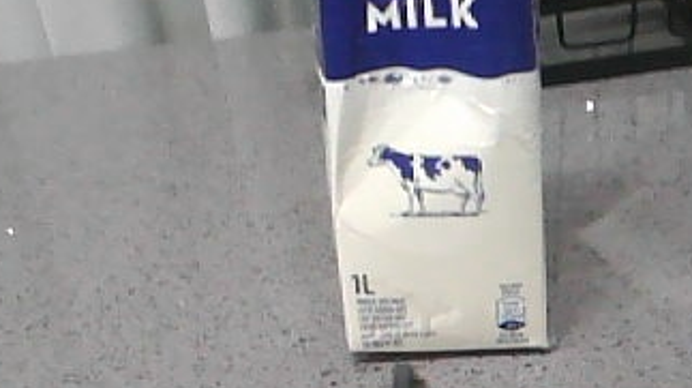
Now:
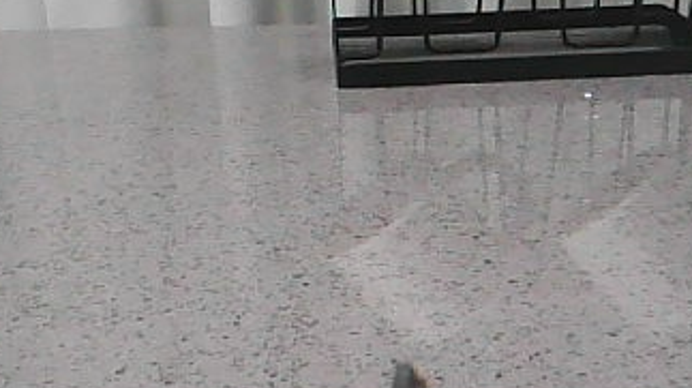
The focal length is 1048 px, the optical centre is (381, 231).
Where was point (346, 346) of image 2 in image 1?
out of view
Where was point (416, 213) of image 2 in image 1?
hidden
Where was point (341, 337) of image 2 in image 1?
out of view
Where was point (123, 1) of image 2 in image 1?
[122, 20]
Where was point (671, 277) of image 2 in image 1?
[675, 351]
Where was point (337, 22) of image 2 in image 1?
hidden
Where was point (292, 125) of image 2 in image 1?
[302, 172]
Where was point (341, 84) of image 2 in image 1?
hidden
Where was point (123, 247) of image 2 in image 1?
[155, 350]
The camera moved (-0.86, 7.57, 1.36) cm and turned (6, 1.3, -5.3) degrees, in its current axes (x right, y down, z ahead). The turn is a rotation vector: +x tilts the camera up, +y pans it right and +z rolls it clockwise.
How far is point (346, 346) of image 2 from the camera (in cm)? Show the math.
In image 1: out of view, so can't triangulate
Depth ≈ 32.2 cm
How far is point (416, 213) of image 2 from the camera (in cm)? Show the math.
In image 1: hidden, so can't triangulate
Depth ≈ 42.0 cm
